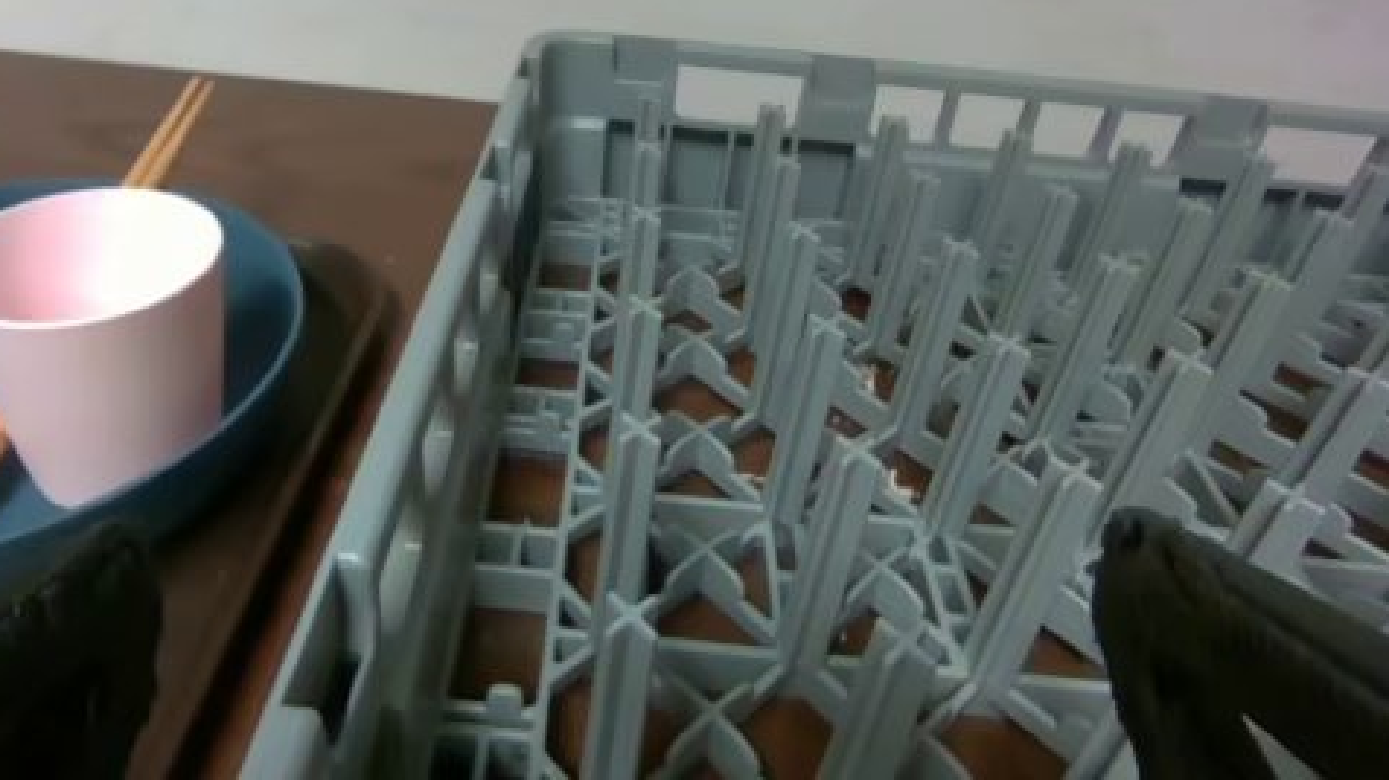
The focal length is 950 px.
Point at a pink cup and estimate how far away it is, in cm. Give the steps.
Location: (80, 286)
Edge pixels: (44, 197), (177, 453)
Apparent span = sqrt((177 - 44)**2 + (453 - 197)**2) = 288 px
Real span ~ 9.0 cm
Distance = focal length * real span / apparent span = 950 * 9.0 / 288 = 29.7 cm
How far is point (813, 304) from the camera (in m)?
0.32
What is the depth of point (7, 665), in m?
0.07
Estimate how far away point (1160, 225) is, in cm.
41.9
